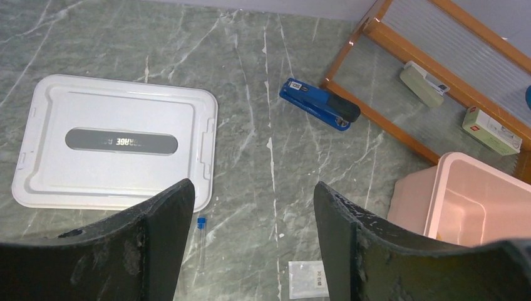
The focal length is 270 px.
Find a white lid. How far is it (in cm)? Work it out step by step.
Location: (120, 135)
Opposite edges: (110, 210), (119, 81)
Size in the image = √((119 − 110)² + (210 − 81)²) = 129 px
True size ≈ 21.5 cm
Distance = focal length × true size ÷ size in the image = 270 × 21.5 ÷ 129 = 45.0 cm
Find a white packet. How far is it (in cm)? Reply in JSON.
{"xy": [309, 286], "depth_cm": 46.0}
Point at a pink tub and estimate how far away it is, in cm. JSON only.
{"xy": [461, 203], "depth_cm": 53.7}
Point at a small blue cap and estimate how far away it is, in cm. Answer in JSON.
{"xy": [201, 219], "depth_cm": 44.3}
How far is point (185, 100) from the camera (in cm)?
47.5
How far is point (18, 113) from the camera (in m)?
0.429
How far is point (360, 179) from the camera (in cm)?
52.4
